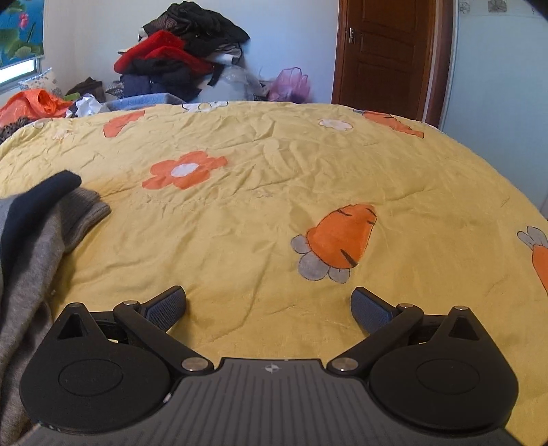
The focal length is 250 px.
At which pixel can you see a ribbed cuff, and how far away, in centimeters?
(89, 209), 20.3 centimeters

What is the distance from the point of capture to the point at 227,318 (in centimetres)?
13.6

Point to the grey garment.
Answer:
[30,247]

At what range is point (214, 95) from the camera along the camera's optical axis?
153.8cm

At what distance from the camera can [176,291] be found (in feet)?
0.417

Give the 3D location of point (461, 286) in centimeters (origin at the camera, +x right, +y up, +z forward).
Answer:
(14.1, -4.1, 14.6)

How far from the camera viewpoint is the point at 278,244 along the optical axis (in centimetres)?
18.0

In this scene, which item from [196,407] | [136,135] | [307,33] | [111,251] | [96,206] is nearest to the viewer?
[196,407]

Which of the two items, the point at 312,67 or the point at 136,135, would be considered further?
the point at 312,67

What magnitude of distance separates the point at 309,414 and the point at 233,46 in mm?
2155

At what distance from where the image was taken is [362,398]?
45 mm

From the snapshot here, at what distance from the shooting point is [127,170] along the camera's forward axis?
0.289 meters

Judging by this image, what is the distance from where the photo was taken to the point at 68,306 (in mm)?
71

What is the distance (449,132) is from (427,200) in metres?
1.041

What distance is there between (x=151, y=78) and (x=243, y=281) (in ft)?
5.376

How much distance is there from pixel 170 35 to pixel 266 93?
2.816ft

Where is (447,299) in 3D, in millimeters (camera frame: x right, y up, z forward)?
(120, -47, 139)

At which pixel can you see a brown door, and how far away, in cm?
(383, 58), 165.7 cm

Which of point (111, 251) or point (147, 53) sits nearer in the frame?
point (111, 251)

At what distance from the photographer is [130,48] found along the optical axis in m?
1.235
